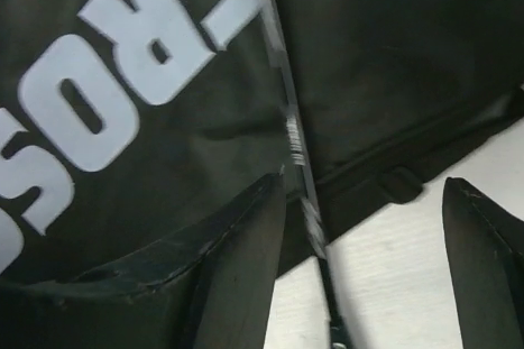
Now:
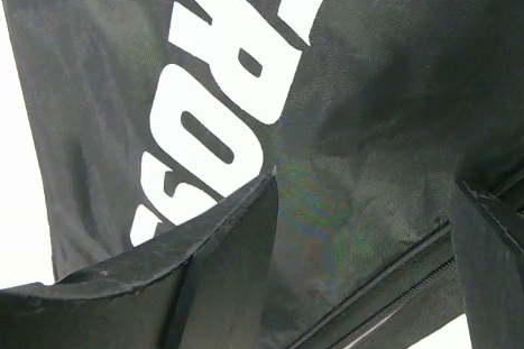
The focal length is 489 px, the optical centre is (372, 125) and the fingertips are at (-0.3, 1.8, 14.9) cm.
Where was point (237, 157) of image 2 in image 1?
[106, 129]
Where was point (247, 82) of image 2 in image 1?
[148, 66]
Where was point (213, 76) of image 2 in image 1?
[115, 55]
